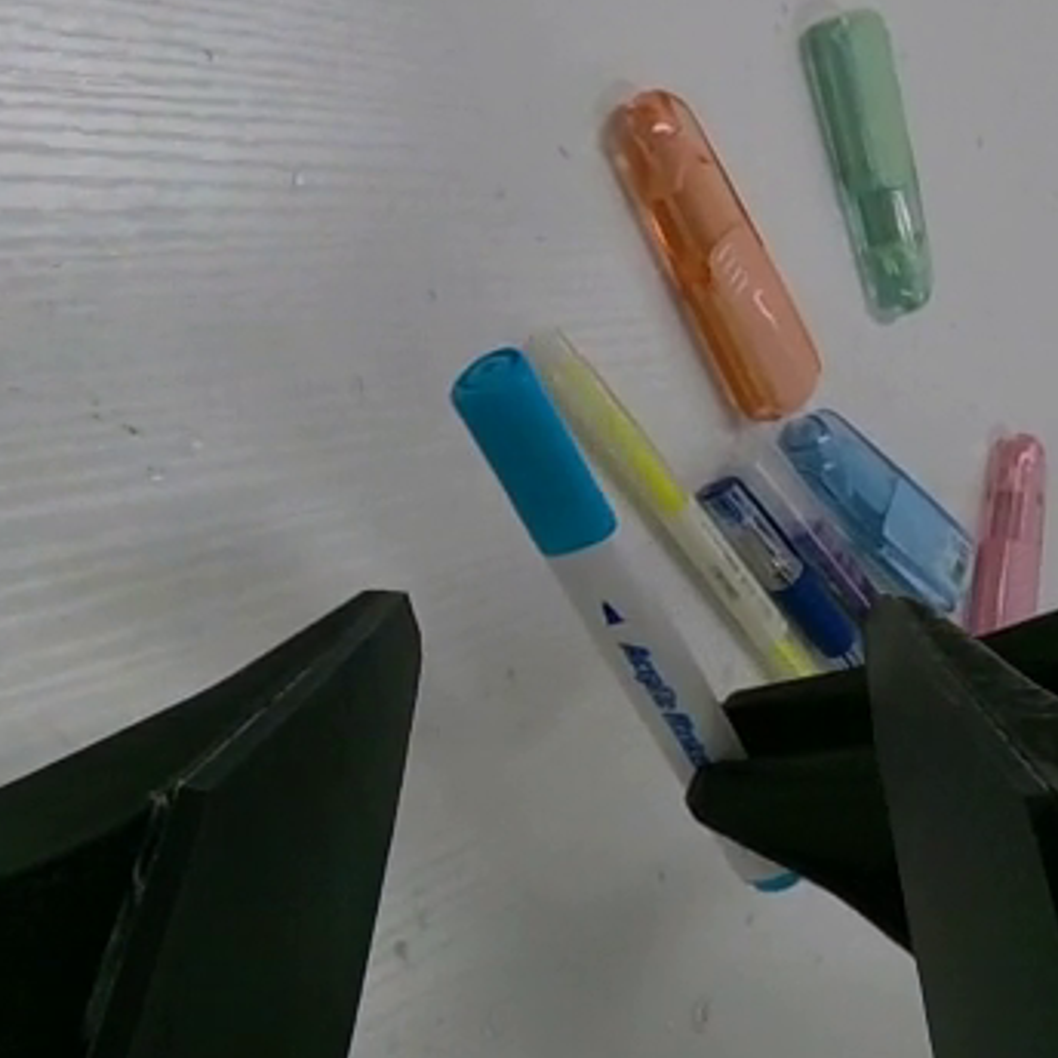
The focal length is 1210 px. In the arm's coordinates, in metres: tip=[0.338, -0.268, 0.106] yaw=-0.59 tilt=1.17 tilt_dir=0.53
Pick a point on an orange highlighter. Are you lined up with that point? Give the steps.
Orange highlighter: pixel (748, 327)
Spot straight below the gripper: (276, 609)
Gap right in the picture ≈ 0.115 m
Gap up in the picture ≈ 0.066 m
Picture right, in the arm's axes = (cos(yaw), sin(yaw)) = (cos(-0.59), sin(-0.59)) = (0.831, -0.556)
Picture up, in the arm's axes = (-sin(yaw), cos(yaw)) = (0.556, 0.831)
Move = gap right × picture right + gap up × picture up = 0.115 × (0.831, -0.556) + 0.066 × (0.556, 0.831) = (0.132, -0.009) m
Goal = tip + move = (0.338, -0.268) + (0.132, -0.009) = (0.470, -0.277) m
Distance to move = √(0.132² + (-0.009)²) = 0.132 m
Lined up (within 0.02 m)? 0.132 ≥ 0.02, so no
